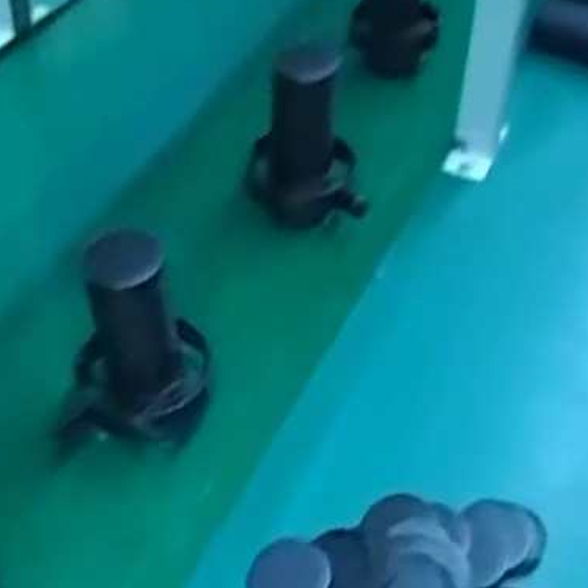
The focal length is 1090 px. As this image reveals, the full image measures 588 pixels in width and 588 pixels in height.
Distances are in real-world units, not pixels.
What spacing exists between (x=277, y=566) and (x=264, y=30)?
736mm

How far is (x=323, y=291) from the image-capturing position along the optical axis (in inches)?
43.34

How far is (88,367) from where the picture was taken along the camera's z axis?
2.473ft

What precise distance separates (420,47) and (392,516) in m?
0.605

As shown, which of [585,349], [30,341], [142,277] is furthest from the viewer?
[30,341]

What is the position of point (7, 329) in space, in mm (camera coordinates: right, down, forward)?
(-410, 51, 1553)

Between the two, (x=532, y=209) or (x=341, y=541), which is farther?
(x=532, y=209)

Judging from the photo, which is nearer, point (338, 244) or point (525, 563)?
point (525, 563)

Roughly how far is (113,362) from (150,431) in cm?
6.3

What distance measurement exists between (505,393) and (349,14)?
43.7 cm

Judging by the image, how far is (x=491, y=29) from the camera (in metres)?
1.047

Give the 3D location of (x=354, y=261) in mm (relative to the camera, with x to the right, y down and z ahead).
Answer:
(60, -32, 1085)

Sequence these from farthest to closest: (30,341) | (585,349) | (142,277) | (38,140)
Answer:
(30,341), (38,140), (585,349), (142,277)

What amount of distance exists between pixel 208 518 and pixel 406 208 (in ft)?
1.245

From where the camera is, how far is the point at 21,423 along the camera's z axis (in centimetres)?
164.5

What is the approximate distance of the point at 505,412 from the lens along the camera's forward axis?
1112mm

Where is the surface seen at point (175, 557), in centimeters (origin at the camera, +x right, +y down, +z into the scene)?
(-9.1, 20.1, 83.1)

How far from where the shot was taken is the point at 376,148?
1.070 m

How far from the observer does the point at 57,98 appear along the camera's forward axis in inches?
54.71

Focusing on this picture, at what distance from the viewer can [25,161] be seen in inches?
53.81

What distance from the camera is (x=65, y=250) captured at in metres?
1.421

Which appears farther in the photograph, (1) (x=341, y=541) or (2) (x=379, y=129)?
(2) (x=379, y=129)

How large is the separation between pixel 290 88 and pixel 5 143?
0.616 metres
